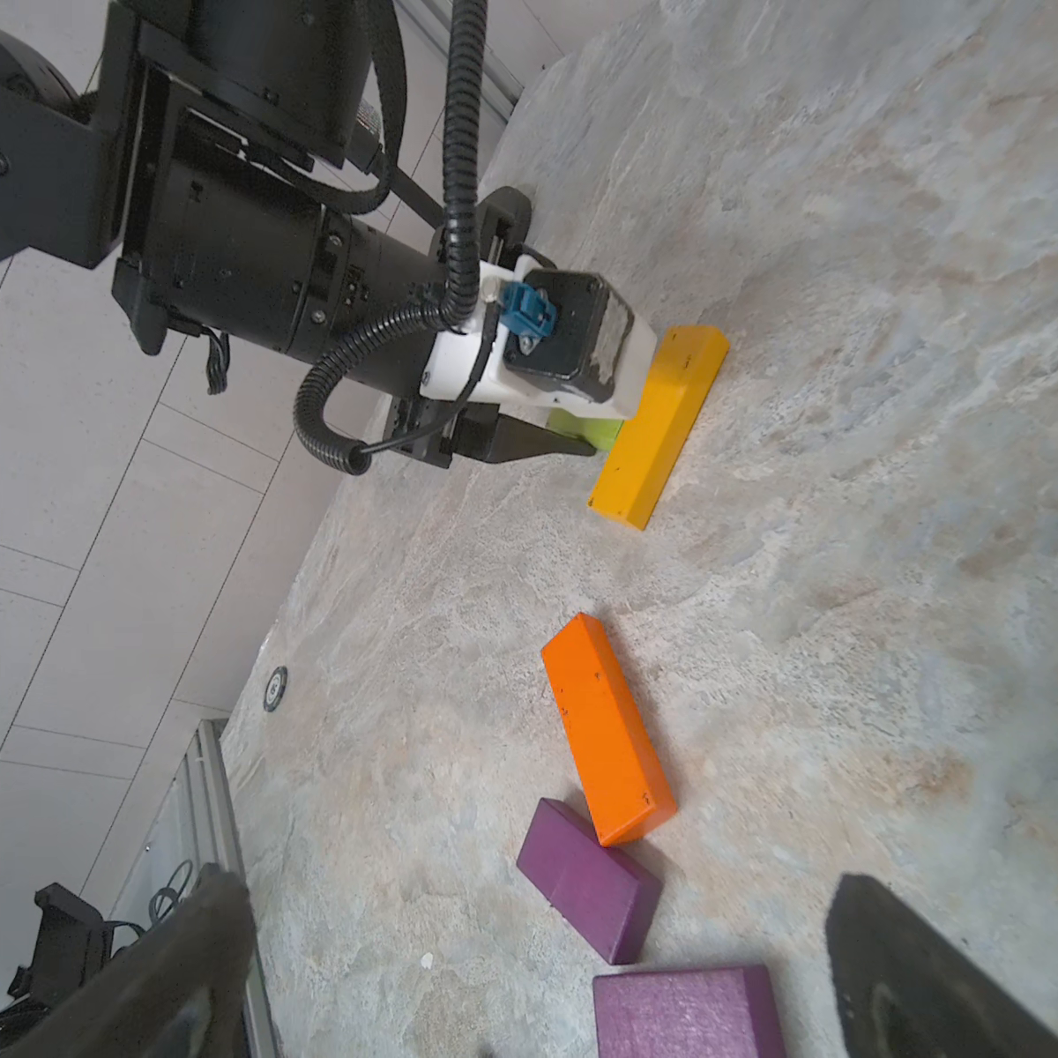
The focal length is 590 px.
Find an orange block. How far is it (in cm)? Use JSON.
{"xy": [621, 773], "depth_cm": 23.0}
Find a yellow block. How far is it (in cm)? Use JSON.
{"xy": [691, 350], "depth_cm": 28.1}
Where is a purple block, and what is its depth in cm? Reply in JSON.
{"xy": [597, 887], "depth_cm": 22.2}
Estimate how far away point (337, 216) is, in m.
0.237
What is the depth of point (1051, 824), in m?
0.148
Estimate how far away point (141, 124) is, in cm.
19.9
